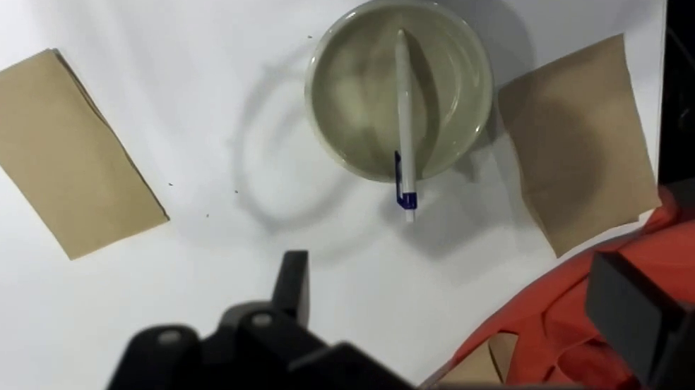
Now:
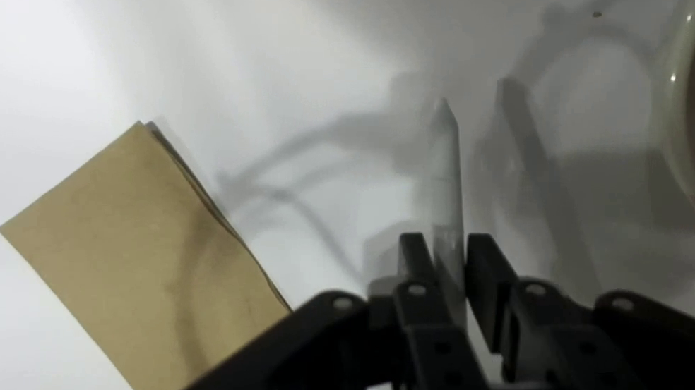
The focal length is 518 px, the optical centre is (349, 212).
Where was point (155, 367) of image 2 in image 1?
[51, 197]
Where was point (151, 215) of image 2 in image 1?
[53, 104]
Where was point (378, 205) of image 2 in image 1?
[192, 117]
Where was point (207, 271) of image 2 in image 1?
[87, 142]
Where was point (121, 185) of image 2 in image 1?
[34, 84]
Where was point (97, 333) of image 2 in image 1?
[12, 172]
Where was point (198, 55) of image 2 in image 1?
[88, 15]
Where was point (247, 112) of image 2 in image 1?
[117, 53]
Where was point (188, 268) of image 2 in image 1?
[76, 139]
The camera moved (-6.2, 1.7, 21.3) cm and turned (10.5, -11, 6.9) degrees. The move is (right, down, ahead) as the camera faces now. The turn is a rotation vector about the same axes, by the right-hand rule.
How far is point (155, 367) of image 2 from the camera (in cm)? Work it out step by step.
Match in image 1: (51, 197)
Lens distortion: small
With the camera's turn undone = (51, 197) rotated by (-10.5, 11, -6.9) degrees = (174, 318)
Shift in y = 318 − 367 = -49 px
Pixels from centre = 318 − 212 = 106 px
Depth = (focal length × move down − pixels from centre × move ahead) ÷ shift = (518 × 1.7 − 106 × 21.3) ÷ (-49) = (880.6 − 2257.8) ÷ (-49) = -1377.2 ÷ (-49) = 28.1 cm
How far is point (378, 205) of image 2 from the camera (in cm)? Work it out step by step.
Match in image 1: (192, 117)
Lens distortion: small
With the camera's turn undone = (192, 117) rotated by (-10.5, 11, -6.9) degrees = (293, 227)
Shift in x = 293 − 378 = -85 px
Pixels from centre = 293 − 349 = -56 px
Depth = (focal length × move right − pixels from centre × move ahead) ÷ shift = (518 × (-6.2) − (-56) × 21.3) ÷ (-85) = (-3211.6 − (-1192.8)) ÷ (-85) = -2018.8 ÷ (-85) = 23.8 cm
